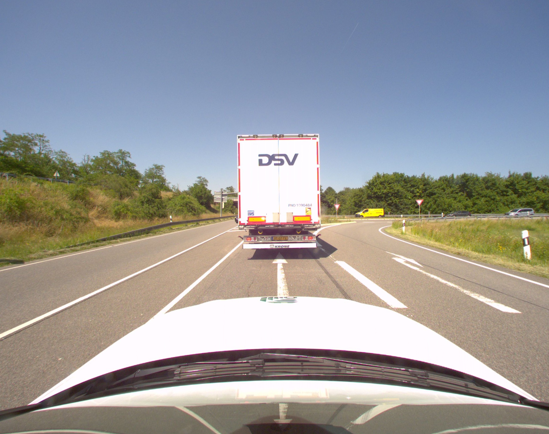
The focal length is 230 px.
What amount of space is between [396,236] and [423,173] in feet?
166

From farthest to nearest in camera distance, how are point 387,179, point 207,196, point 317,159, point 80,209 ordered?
point 207,196
point 387,179
point 80,209
point 317,159

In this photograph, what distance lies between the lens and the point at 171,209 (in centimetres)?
3477

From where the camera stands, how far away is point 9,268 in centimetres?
670

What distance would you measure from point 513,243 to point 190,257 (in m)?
14.2

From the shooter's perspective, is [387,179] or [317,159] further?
[387,179]

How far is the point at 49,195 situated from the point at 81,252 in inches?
508

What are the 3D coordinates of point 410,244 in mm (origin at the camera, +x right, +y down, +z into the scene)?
(6512, 1271, 10857)

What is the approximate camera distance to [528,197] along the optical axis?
160ft

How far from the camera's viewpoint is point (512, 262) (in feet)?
21.9

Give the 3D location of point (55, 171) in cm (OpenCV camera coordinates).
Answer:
(-3650, -752, 3766)

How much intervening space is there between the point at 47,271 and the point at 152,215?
21.4 metres

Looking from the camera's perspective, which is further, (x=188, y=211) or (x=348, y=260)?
(x=188, y=211)

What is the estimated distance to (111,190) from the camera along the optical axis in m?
25.8

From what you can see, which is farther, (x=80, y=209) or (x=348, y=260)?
(x=80, y=209)

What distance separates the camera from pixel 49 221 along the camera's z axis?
15.1 metres

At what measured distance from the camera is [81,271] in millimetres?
6151

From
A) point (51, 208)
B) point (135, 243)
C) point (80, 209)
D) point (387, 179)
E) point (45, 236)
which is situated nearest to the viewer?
point (135, 243)

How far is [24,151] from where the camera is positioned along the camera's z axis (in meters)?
29.3

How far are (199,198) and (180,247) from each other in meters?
65.6

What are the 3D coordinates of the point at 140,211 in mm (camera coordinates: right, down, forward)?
(-13981, -577, 23697)

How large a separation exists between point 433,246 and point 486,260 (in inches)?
125

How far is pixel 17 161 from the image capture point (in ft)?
87.9
